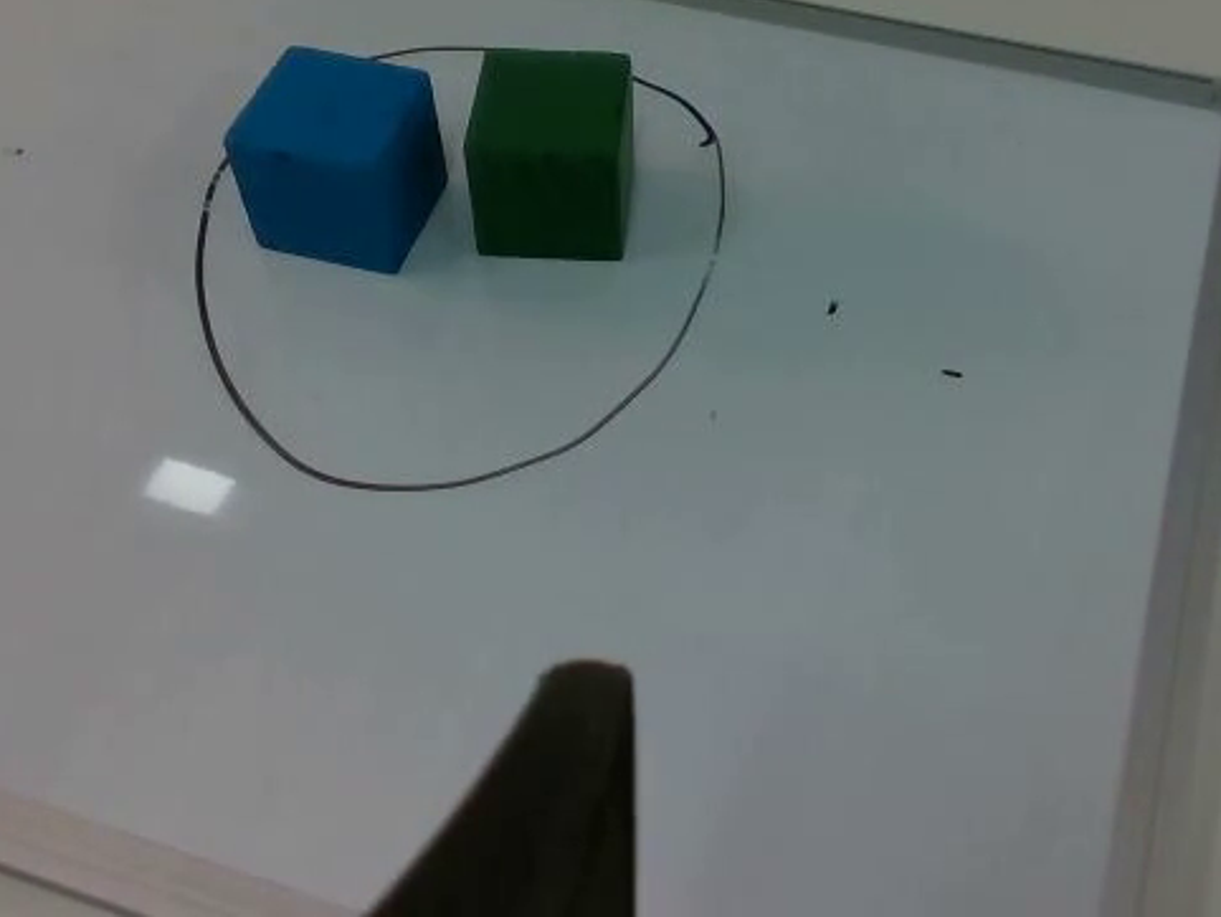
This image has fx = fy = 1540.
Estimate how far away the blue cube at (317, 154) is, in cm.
52.5
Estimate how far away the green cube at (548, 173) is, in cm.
49.3
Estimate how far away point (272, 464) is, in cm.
46.0
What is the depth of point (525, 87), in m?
0.491
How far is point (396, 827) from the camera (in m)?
0.385
